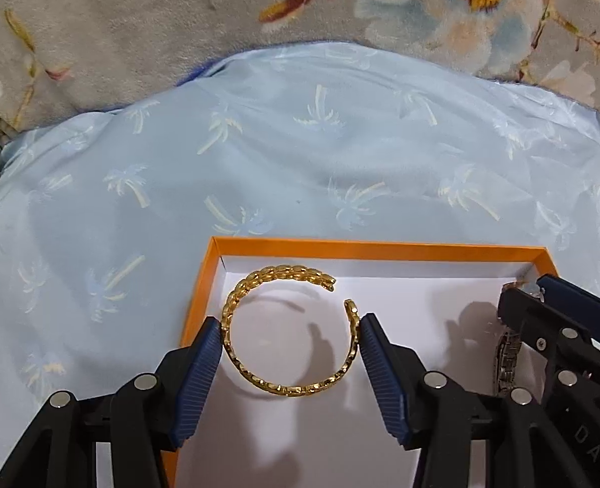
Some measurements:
- Which object lies further away from the lens, the surface at (300,424) or the surface at (215,86)?
- The surface at (215,86) is more distant.
- Can you tell me whether the surface at (236,487) or the surface at (223,93) is closer to the camera?
- I'd say the surface at (236,487).
- Tell me the distance from the viewpoint to the surface at (58,225).
- Close to 19.0 cm.
